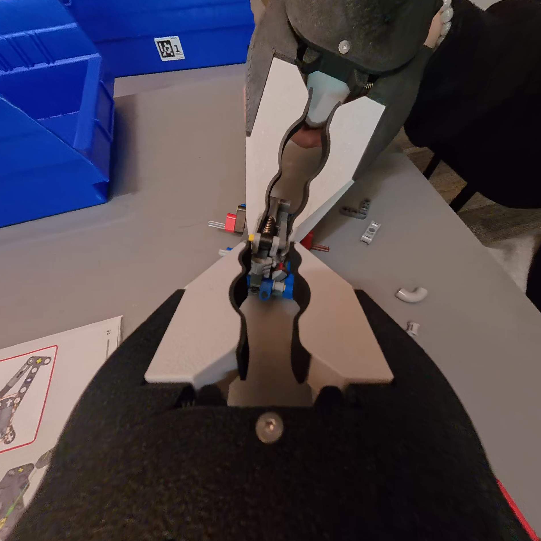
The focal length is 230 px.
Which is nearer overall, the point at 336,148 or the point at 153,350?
the point at 153,350

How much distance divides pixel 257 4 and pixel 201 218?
69.8 cm

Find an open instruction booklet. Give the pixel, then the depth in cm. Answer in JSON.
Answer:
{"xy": [41, 380], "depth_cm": 15.5}

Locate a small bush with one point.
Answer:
(412, 327)

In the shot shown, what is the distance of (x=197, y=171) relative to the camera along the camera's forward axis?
0.249m

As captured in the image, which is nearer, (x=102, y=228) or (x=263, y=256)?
(x=263, y=256)

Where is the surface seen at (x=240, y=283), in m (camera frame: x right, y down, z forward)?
(-0.014, 0.006, 0.103)

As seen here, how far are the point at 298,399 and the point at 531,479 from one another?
12.6cm

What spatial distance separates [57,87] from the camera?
286mm

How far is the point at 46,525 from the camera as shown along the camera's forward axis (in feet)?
0.133

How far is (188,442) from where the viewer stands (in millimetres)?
48

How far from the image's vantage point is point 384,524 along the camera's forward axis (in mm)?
38

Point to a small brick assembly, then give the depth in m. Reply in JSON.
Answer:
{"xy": [269, 261], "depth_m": 0.145}

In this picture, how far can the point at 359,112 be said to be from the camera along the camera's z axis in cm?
12.7

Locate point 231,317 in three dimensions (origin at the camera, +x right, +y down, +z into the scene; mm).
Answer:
(-14, 17, 83)

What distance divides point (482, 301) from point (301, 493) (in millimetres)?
196

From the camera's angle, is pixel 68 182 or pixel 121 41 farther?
pixel 121 41

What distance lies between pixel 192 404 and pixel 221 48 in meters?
0.543

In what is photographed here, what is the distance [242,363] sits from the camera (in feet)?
0.241

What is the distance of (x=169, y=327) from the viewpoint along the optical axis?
0.079 metres

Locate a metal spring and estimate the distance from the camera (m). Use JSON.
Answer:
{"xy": [268, 227], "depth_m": 0.143}

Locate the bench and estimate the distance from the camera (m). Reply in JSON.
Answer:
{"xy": [175, 261], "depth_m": 0.198}
